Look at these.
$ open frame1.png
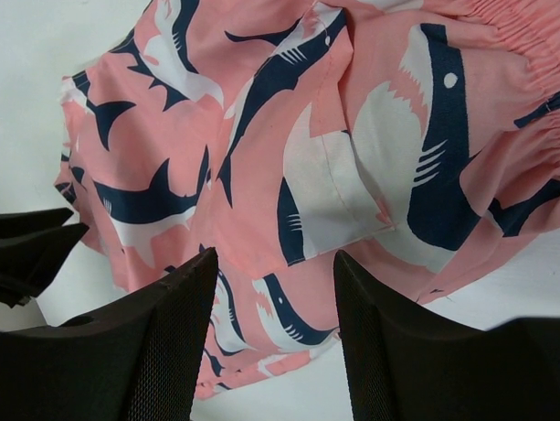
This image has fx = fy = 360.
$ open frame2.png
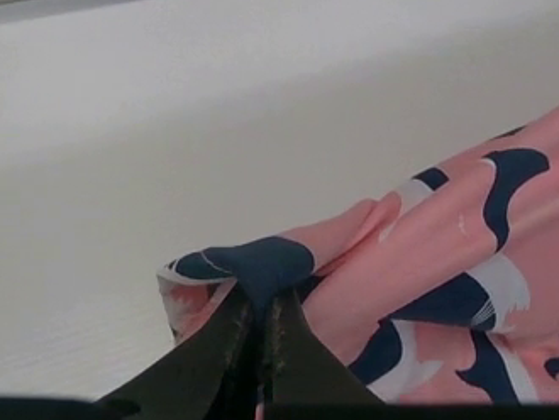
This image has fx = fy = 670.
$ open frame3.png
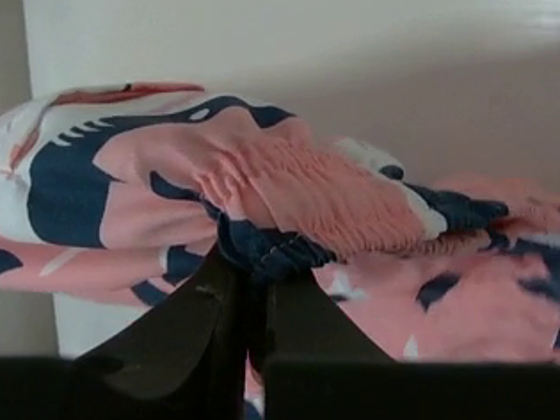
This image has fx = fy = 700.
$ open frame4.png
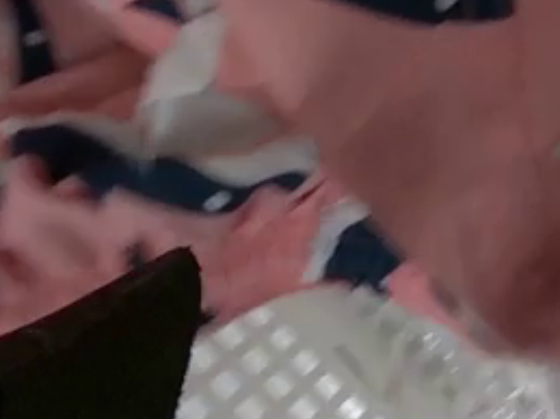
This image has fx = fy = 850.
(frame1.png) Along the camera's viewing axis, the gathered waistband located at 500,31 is 0.097 m out.
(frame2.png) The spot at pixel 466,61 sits 0.515 m from the camera.
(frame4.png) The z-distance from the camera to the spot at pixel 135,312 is 0.125 m.
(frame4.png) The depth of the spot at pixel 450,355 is 0.262 m.
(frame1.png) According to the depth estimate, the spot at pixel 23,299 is 0.363 m from the camera.
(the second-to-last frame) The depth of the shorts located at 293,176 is 0.131 m.
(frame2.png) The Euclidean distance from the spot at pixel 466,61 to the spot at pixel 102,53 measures 0.273 m.
